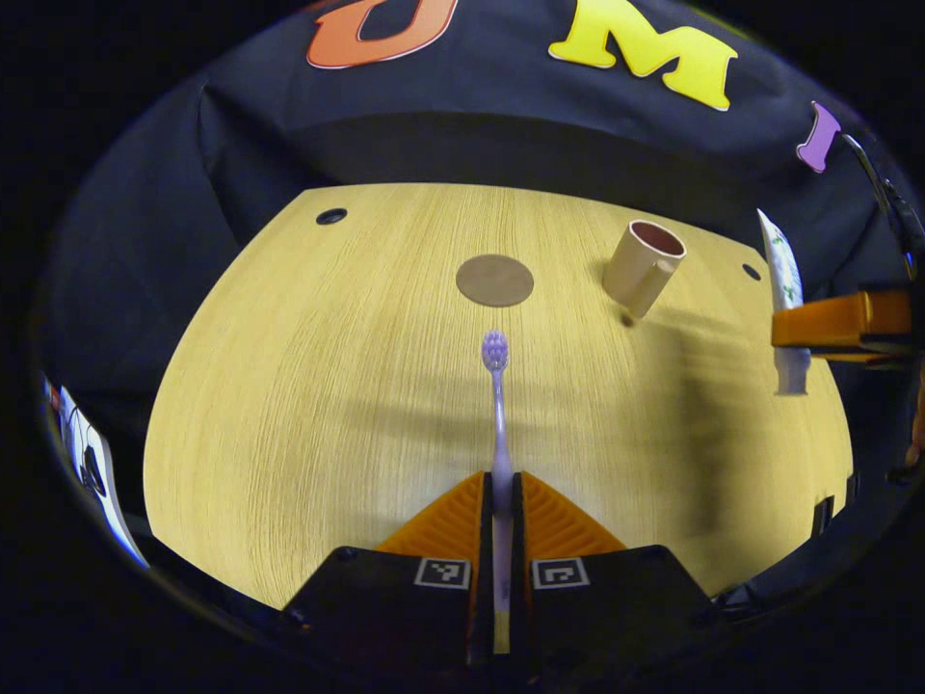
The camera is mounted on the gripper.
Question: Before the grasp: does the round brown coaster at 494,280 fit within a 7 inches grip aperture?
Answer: yes

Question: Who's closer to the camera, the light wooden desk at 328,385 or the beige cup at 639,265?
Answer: light wooden desk

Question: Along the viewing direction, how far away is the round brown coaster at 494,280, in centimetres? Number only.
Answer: 35

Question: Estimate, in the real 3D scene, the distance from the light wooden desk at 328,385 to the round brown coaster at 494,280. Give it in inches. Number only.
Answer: 9

